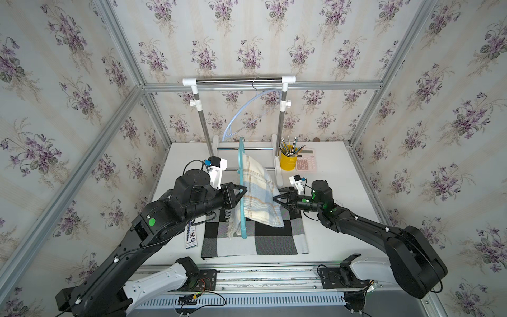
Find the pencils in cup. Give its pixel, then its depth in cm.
(288, 150), 106.5 cm
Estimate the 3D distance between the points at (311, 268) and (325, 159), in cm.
59.4
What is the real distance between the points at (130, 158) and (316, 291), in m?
0.977
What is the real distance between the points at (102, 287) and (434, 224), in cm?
104.3
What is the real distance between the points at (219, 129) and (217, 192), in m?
0.766
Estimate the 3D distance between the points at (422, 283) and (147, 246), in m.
0.573
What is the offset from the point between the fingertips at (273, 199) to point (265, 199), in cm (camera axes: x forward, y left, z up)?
-5.2, 3.6, 0.8
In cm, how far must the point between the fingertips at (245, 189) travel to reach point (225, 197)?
10.3
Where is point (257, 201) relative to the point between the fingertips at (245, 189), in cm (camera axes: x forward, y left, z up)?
8.5, -3.7, -5.8
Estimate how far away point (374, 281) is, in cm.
56.3
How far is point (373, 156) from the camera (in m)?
1.094
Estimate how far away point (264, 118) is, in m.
1.148
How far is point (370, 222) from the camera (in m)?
0.544
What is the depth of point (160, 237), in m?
0.383
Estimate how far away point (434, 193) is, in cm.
73.9
